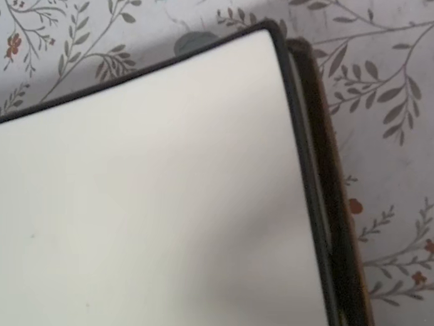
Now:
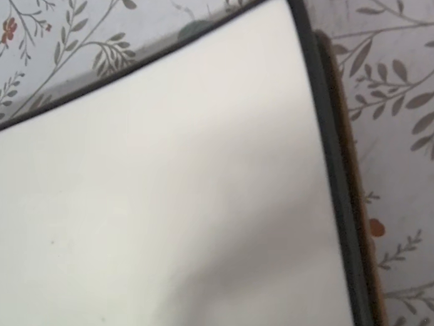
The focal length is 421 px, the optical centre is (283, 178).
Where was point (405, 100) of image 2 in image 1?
[376, 95]
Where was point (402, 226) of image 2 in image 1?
[377, 203]
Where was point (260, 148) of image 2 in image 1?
[253, 135]
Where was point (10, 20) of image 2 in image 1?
[14, 36]
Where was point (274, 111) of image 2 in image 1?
[264, 103]
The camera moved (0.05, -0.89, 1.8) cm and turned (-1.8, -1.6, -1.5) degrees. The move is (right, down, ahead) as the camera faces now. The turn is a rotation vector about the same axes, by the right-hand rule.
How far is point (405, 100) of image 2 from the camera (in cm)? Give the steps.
Same point in image 1: (376, 95)
Lens distortion: small, but non-square pixels can throw off triangulation
Depth ≈ 13.0 cm
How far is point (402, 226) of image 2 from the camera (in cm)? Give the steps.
Same point in image 1: (377, 203)
Lens distortion: small
With the camera's turn undone = (377, 203) rotated by (1.8, 1.6, 1.5) degrees = (389, 192)
Shift in y = 192 - 226 = -34 px
Pixels from centre = 192 - 178 = 14 px
Depth = (focal length · move down - pixels from centre · move ahead) / shift = (421 · (-0.89) - 14 · 1.8) / (-34) = (-374.69 - 25.2) / (-34) = -399.89 / (-34) = 11.8 cm
